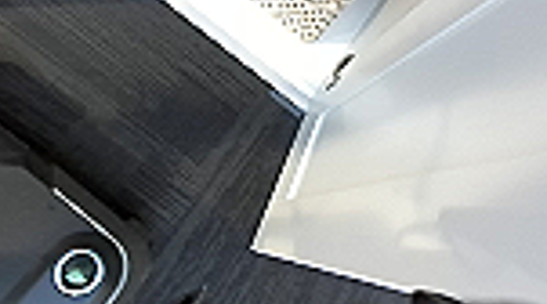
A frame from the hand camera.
the point at (182, 114) depth (from camera) - 77 centimeters.
the point at (248, 186) range from camera - 79 centimeters.
lens-to-point at (197, 121) distance - 78 centimeters.
nearer item, the point at (9, 266) vs the point at (331, 66) - The point at (9, 266).
